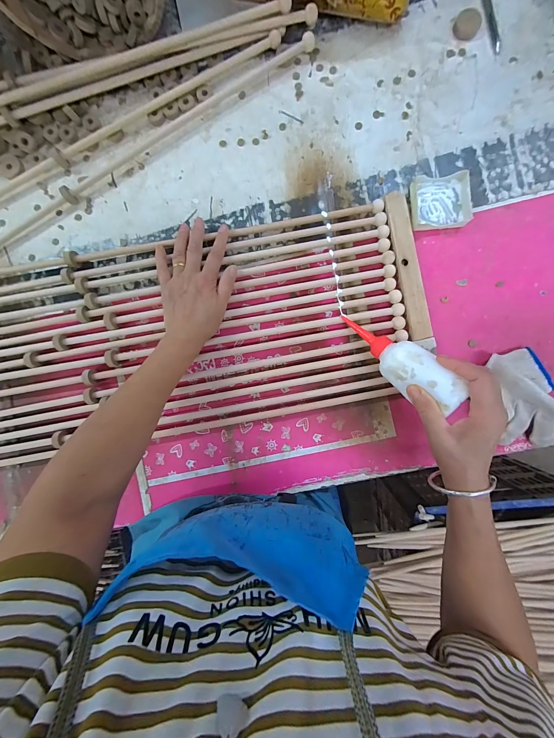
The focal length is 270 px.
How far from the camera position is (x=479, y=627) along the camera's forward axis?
0.934 feet

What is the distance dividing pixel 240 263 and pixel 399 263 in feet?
0.77

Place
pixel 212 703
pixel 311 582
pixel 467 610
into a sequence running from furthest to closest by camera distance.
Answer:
pixel 467 610
pixel 311 582
pixel 212 703

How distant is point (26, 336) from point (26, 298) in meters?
0.06

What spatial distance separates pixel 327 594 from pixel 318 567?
0.02 metres

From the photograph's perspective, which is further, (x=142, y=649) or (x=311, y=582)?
(x=311, y=582)

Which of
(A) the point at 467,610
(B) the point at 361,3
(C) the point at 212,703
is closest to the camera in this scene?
(C) the point at 212,703

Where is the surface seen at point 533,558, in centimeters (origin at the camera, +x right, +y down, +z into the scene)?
(58.1, 43.1, 60.9)

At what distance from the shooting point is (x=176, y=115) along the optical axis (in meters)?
0.41

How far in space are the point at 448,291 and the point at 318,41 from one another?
1.382 feet

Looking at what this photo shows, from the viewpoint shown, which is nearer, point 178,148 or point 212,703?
point 212,703

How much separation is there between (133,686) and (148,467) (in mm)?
290

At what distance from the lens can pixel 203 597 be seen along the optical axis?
0.21 meters

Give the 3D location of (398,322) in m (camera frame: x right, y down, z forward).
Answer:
(0.174, -0.067, 0.386)

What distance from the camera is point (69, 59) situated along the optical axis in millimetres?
403

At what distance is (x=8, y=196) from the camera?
1.397ft

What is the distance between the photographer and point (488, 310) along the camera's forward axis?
1.286 feet

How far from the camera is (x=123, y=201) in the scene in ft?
1.38

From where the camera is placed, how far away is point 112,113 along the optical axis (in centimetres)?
42.0

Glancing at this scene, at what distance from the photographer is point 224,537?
0.24 metres

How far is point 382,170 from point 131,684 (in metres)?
0.59

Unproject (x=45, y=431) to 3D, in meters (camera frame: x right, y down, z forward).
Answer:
(-0.370, 0.101, 0.431)

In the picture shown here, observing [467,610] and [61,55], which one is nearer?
[467,610]
